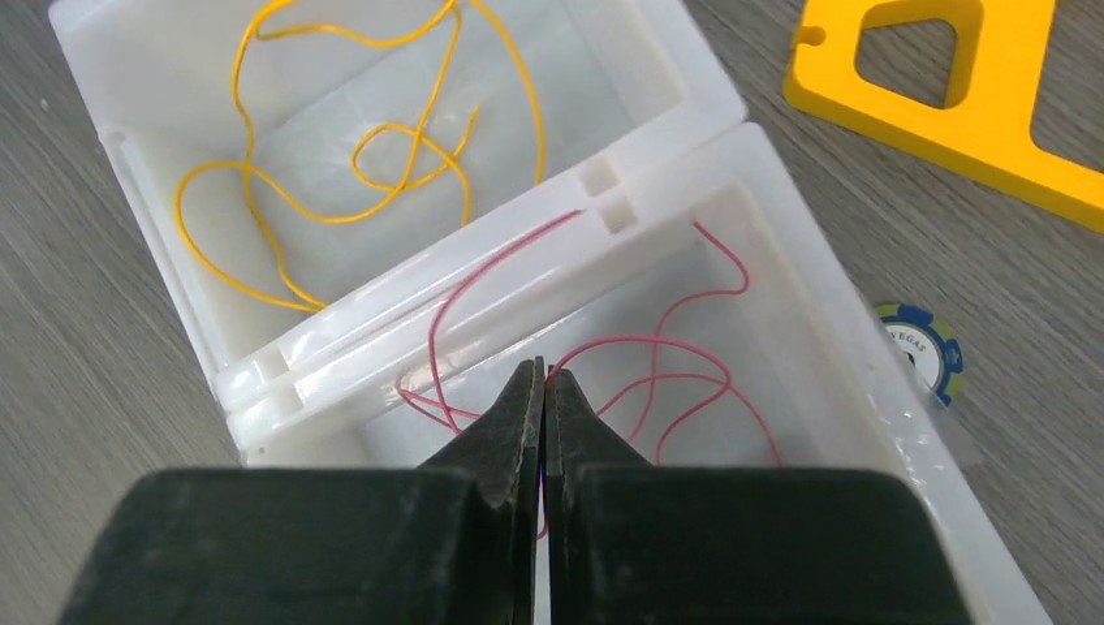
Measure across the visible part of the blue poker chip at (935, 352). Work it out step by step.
True size ≈ 3.2 cm
Opposite edges: (899, 304), (960, 385)
Size in pixels = √((960 − 899)² + (385 − 304)²) = 101 px
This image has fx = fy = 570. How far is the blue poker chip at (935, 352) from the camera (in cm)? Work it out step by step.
Depth = focal length × true size / size in pixels = 570 × 3.2 / 101 = 18.1 cm
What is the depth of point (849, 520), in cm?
3.3
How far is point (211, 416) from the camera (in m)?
0.23
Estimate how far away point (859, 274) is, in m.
0.19
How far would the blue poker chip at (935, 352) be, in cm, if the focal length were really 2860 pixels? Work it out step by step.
Depth = focal length × true size / size in pixels = 2860 × 3.2 / 101 = 90.6 cm
